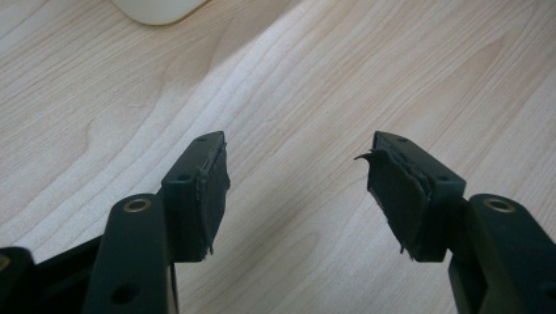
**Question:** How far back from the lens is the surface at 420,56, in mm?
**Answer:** 190 mm

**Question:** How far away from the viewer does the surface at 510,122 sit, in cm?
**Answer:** 18.0 cm

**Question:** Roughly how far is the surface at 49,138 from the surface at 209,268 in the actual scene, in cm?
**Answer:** 11.3 cm

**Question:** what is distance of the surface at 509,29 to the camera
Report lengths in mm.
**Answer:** 204 mm

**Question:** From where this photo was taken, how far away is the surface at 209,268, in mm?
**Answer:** 141 mm

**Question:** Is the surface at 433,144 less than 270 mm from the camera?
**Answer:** Yes

